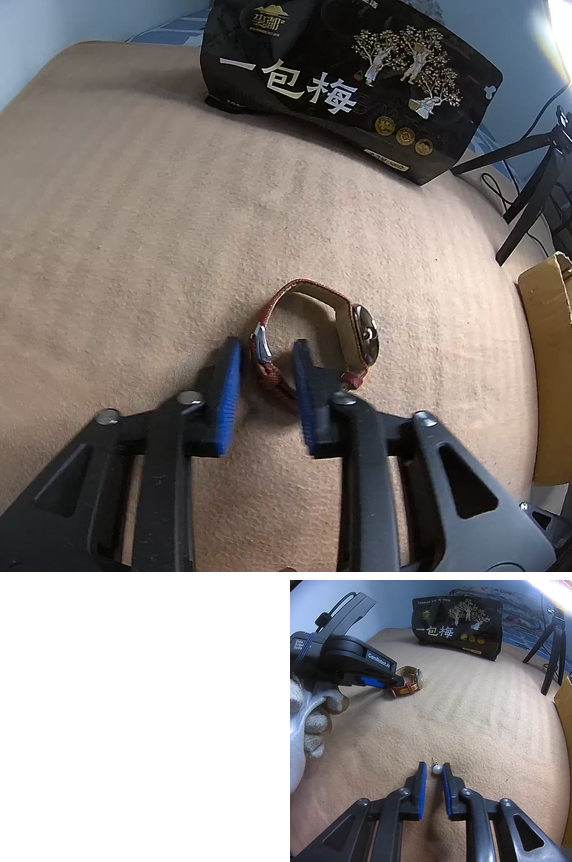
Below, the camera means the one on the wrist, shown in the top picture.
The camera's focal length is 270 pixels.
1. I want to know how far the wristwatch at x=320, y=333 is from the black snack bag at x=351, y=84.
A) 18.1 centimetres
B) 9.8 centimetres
A
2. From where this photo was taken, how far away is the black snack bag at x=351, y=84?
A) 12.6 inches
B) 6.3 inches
B
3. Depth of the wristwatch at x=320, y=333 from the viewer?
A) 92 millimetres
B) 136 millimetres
B
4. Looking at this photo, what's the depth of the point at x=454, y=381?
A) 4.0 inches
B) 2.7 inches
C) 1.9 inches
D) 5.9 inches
D
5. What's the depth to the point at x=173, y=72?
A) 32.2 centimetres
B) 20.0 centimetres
B
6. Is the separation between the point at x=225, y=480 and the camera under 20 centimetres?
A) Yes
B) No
A
